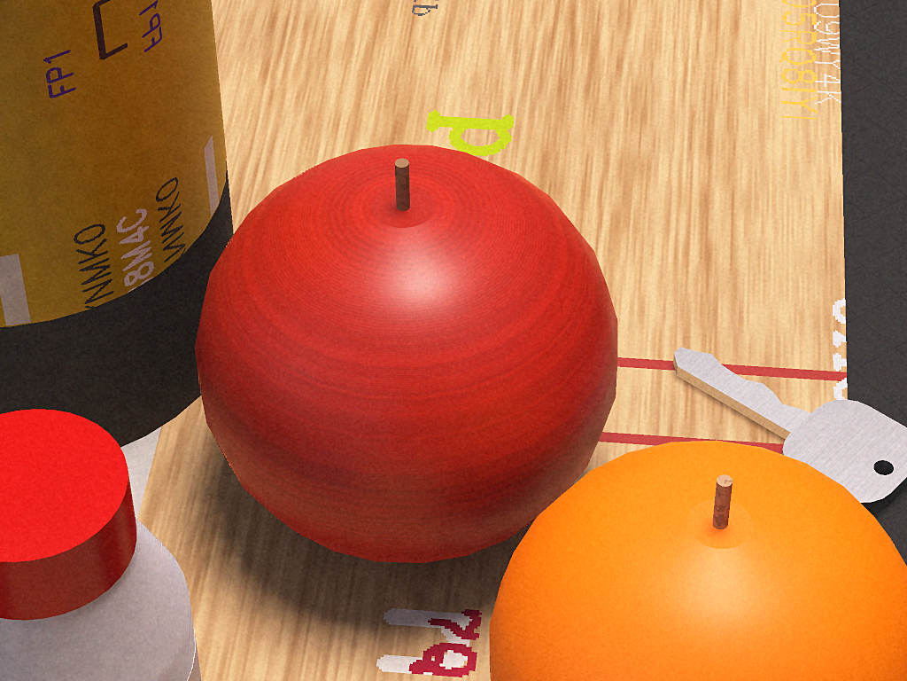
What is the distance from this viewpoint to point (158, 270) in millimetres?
468

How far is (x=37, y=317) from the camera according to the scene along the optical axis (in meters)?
0.458

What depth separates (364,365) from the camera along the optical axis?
1.371 ft

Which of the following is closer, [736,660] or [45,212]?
[736,660]

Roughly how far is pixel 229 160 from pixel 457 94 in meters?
0.057

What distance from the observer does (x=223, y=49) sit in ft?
1.916

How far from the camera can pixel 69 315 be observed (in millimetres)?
460

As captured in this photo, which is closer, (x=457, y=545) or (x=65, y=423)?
(x=65, y=423)

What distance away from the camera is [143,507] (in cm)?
47.9

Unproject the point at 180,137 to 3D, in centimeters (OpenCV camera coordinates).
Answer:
(-5.2, -3.8, 45.5)

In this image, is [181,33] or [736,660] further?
[181,33]

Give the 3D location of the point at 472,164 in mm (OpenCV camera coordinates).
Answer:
(4, -33, 446)

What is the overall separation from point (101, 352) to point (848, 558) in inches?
6.31

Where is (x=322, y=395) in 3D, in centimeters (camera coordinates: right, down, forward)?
(-2.3, 1.0, 42.0)

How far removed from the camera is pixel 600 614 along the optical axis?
0.379 metres

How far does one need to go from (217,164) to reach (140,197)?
0.029 m

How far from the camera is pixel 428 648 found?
453 mm

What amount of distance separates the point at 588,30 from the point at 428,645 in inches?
7.60

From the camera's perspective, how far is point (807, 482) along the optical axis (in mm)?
396

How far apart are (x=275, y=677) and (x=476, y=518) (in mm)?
51

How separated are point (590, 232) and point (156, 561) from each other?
193mm
